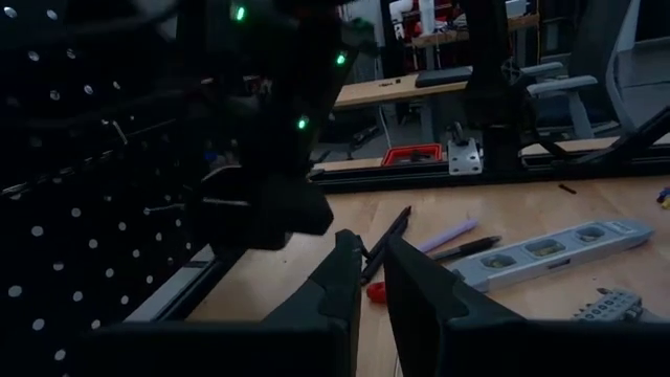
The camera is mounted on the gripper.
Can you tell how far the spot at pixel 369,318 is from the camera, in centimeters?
32.4 cm
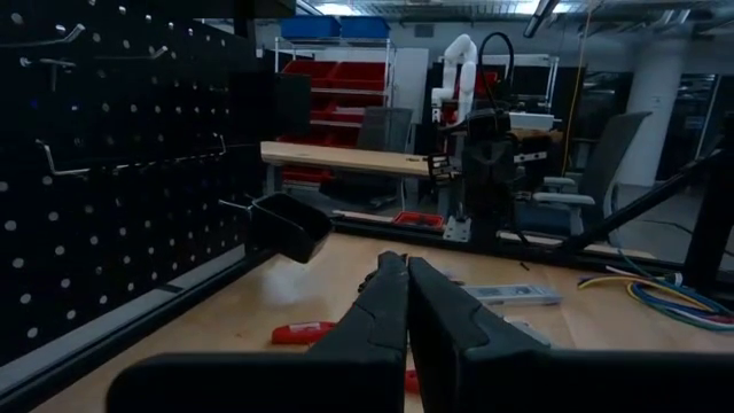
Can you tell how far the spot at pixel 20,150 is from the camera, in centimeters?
29.9 cm
